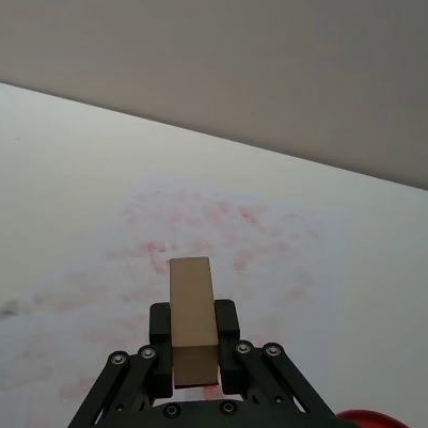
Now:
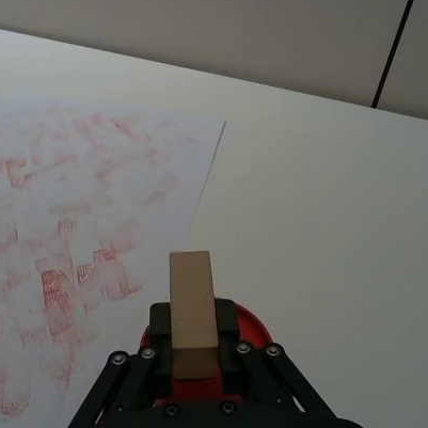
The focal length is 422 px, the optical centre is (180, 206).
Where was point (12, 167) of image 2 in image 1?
[153, 251]
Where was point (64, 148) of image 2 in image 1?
[198, 236]
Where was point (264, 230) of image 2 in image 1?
[409, 339]
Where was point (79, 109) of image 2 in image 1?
[206, 196]
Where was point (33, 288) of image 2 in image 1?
hidden
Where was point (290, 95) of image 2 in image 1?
[410, 192]
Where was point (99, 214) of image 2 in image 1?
[242, 307]
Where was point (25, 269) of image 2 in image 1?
hidden
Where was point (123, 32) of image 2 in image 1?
[240, 122]
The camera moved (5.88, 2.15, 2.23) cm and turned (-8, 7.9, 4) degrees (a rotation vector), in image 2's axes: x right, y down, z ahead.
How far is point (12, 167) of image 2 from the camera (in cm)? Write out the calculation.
In image 1: (153, 251)
Lens distortion: small
Corrected for the turn = (153, 251) rotated by (8, -7.9, -4) degrees = (95, 196)
Parallax in x = 95 − 12 = 83 px
Pixels from centre = 95 − 180 = -85 px
Depth = (focal length × move right − pixels from centre × move ahead) ÷ parallax = (422 × 5.88 − (-85) × 2.23) ÷ 83 = (2481.36 − (-189.55)) ÷ 83 = 2670.91 ÷ 83 = 32.2 cm
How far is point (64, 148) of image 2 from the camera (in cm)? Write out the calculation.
In image 1: (198, 236)
Lens distortion: small
Corrected for the turn = (198, 236) rotated by (8, -7.9, -4) degrees = (140, 178)
Parallax in x = 140 − 64 = 76 px
Pixels from centre = 140 − 180 = -40 px
Depth = (focal length × move right − pixels from centre × move ahead) ÷ parallax = (422 × 5.88 − (-40) × 2.23) ÷ 76 = (2481.36 − (-89.2)) ÷ 76 = 2570.56 ÷ 76 = 33.8 cm
